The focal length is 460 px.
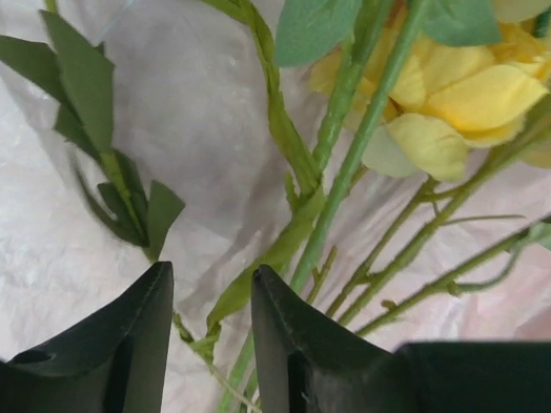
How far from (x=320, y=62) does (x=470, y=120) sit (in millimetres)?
45

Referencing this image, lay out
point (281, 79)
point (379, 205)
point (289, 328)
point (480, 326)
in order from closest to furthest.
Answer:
point (289, 328) → point (281, 79) → point (379, 205) → point (480, 326)

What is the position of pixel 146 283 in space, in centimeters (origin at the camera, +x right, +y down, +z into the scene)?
(-3.4, 2.0, 11.7)

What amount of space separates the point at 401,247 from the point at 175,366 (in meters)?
0.11

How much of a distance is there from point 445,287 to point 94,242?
4.72 inches

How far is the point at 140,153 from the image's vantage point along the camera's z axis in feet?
0.47

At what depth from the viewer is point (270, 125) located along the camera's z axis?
150mm

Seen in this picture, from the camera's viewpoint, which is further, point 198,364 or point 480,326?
point 480,326

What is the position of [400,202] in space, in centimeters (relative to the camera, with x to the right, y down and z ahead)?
(4.7, -0.1, 18.1)

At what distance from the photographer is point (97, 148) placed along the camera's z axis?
129 millimetres

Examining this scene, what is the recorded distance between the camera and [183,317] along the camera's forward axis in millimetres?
179

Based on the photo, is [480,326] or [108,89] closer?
[108,89]

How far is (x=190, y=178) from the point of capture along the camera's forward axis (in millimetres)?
153

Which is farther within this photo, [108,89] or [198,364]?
[198,364]

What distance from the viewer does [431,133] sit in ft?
0.44

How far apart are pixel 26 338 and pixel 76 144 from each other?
8.2cm

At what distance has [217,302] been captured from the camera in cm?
17.3

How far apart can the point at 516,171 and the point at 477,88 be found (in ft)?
0.26

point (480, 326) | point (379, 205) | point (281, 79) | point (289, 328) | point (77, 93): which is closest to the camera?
point (289, 328)

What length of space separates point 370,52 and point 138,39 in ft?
0.21

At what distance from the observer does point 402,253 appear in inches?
6.29

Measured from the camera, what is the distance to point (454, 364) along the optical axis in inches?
1.38

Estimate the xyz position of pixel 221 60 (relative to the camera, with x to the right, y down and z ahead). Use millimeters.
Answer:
(-17, -44, 138)
